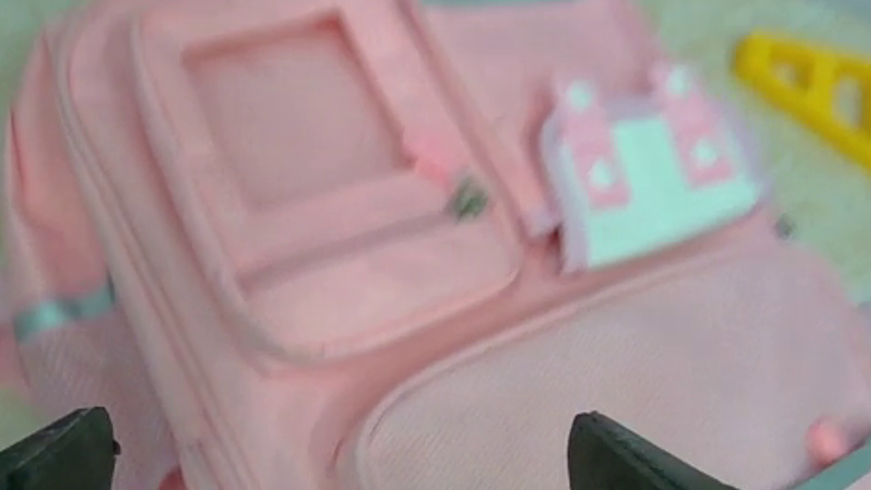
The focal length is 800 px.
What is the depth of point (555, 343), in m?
0.281
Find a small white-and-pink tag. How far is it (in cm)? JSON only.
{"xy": [646, 165], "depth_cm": 32.6}
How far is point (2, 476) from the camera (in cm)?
10.7
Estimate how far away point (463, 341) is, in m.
0.286
